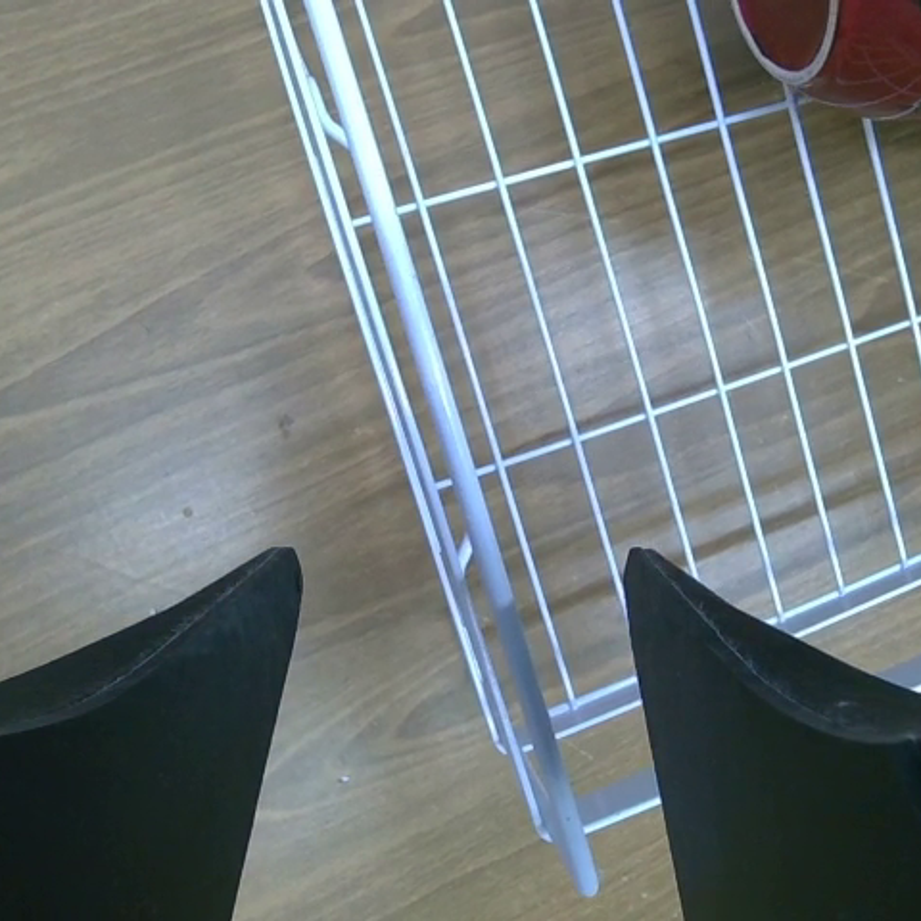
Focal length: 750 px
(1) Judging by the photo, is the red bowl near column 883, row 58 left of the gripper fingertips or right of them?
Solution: Right
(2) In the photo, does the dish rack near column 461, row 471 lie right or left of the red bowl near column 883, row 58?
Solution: Left
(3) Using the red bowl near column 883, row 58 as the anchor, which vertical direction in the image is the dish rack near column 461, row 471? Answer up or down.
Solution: Down
